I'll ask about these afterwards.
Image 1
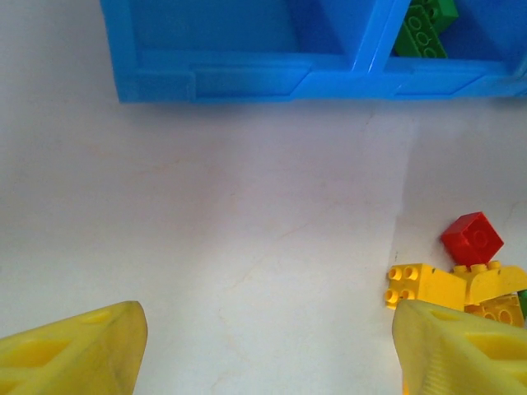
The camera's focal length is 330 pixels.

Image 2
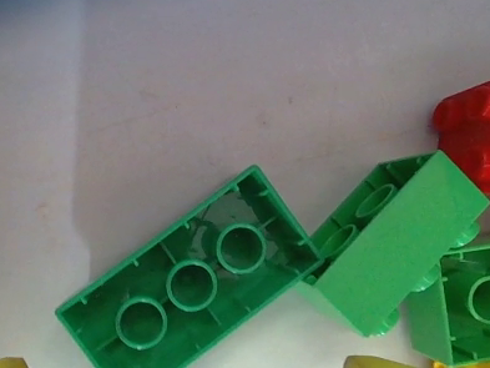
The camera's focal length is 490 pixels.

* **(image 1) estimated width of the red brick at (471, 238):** 0.039 m
